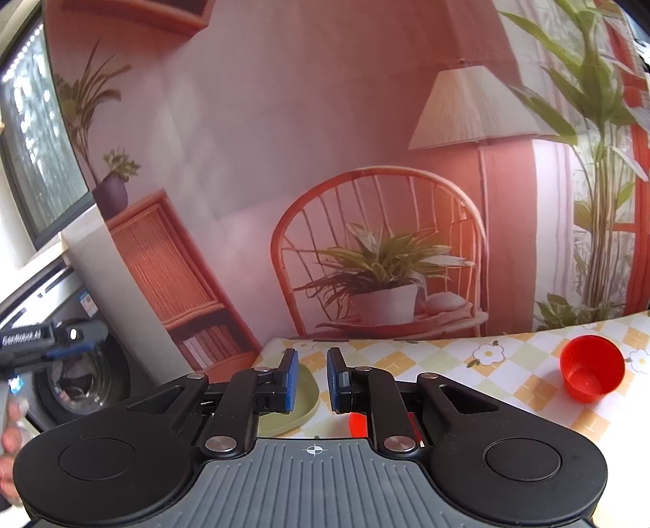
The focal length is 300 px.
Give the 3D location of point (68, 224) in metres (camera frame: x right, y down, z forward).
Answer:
(-1.048, -0.257, 0.981)

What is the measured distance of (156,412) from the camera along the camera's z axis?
2.76 inches

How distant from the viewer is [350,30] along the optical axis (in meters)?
0.328

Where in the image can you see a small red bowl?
[591, 369]

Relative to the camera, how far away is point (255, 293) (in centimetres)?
63.6

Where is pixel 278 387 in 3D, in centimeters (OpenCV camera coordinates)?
(-1.1, 3.4, 9.4)

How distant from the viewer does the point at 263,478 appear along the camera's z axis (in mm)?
47

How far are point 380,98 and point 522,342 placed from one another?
1.520 feet

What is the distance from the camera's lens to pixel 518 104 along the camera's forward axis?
13.16 inches

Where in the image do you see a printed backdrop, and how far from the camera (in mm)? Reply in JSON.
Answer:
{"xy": [365, 162], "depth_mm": 443}

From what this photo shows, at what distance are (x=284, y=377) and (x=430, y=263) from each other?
50.1 centimetres

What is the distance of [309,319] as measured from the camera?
2.194 feet

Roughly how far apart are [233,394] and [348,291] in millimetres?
537

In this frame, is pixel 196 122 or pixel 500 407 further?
pixel 196 122

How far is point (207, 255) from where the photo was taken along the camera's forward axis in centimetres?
58.8

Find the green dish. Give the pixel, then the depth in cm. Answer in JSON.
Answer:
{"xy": [302, 402], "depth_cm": 49.2}

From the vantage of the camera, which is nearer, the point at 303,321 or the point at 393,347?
the point at 393,347

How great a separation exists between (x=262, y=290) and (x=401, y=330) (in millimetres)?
304

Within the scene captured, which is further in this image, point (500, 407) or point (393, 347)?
point (393, 347)

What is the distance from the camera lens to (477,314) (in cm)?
57.3
